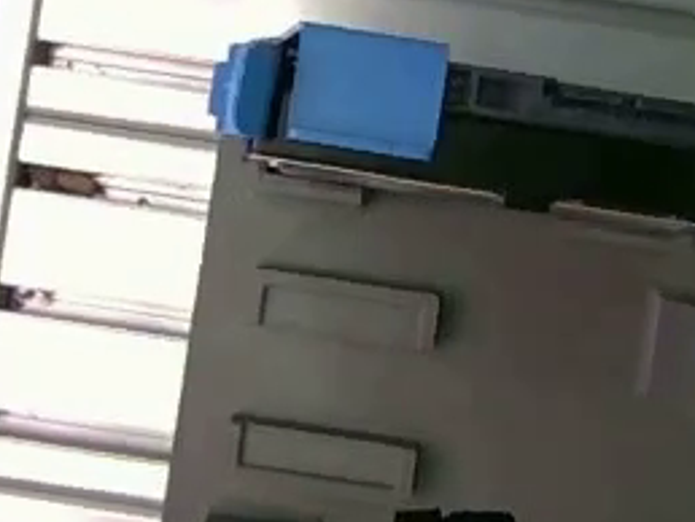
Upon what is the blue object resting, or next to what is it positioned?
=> The blue object is positioned at the upper-left corner of the grey panel, next to a dark opening.
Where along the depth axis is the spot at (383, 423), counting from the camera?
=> Close to 33.7 centimetres.
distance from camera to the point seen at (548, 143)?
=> It's 18.7 centimetres away.
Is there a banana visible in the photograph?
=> No, there is not.
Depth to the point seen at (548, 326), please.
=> It's about 33.4 centimetres away.
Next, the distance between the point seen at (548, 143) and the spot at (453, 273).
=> They're about 14.8 centimetres apart.
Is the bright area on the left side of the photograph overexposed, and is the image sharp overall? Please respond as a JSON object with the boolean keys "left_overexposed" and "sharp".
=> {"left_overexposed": true, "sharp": false}
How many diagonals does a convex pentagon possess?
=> A convex pentagon possesses five diagonals.
